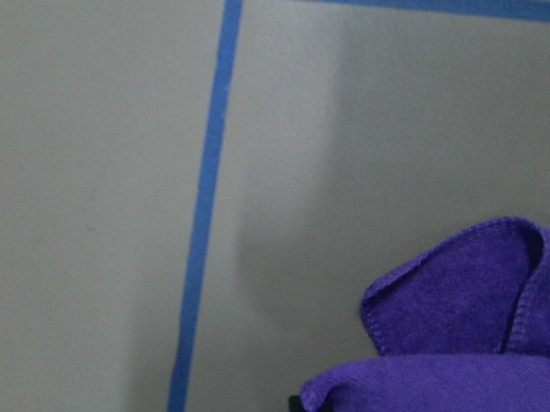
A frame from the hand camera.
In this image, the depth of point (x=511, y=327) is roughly 0.178 meters.
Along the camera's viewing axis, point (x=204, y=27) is 0.212 meters out.
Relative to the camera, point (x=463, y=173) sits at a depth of 0.194 meters.
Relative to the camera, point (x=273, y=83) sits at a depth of 0.207 meters.
